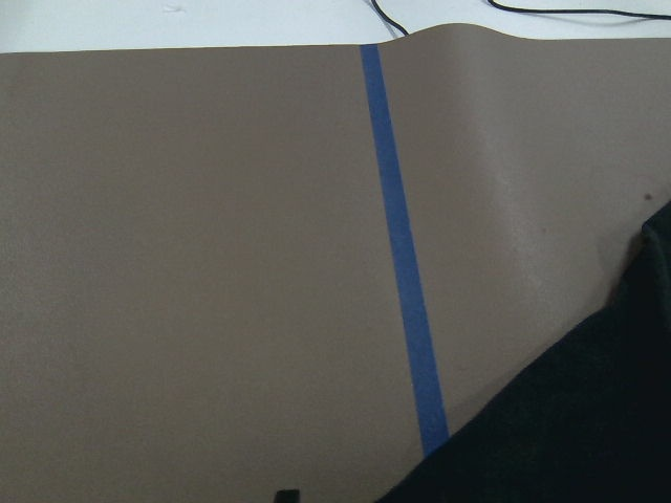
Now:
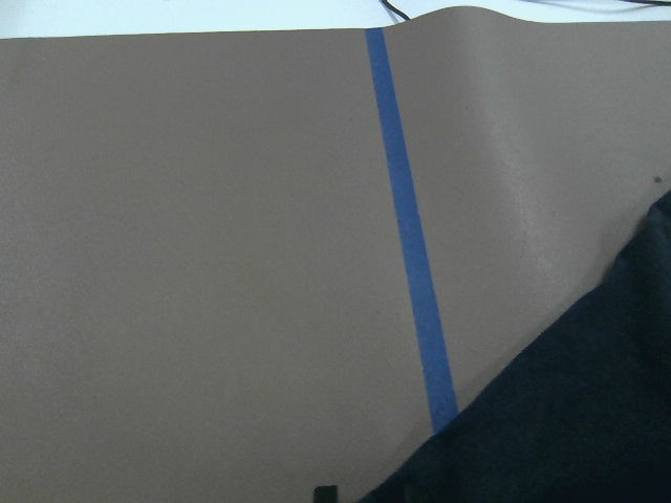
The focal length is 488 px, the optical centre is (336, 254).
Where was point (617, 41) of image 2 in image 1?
[609, 58]
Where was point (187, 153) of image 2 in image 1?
[182, 168]
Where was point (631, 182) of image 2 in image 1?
[622, 200]
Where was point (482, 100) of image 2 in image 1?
[475, 116]
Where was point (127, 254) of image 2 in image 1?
[121, 269]
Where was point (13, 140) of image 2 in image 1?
[10, 155]
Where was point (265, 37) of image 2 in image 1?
[262, 53]
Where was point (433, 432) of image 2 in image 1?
[425, 449]
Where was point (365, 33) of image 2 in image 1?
[360, 49]
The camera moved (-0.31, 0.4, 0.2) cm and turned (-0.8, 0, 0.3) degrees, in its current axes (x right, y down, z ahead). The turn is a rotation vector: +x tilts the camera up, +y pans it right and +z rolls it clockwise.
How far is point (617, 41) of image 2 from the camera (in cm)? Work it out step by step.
In image 1: (609, 58)
Lens distortion: small
Without the rotation = (609, 58) rotated by (0.8, 0, -0.3) degrees = (610, 49)
Parallax in y = 49 - 41 = 8 px, too small to triangulate
Estimated depth: about 27.8 cm
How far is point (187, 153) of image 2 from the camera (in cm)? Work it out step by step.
In image 1: (182, 168)
Lens distortion: small
Without the rotation = (182, 168) rotated by (0.8, 0, -0.3) degrees = (181, 162)
Parallax in y = 162 - 153 = 9 px, too small to triangulate
Estimated depth: about 22.9 cm
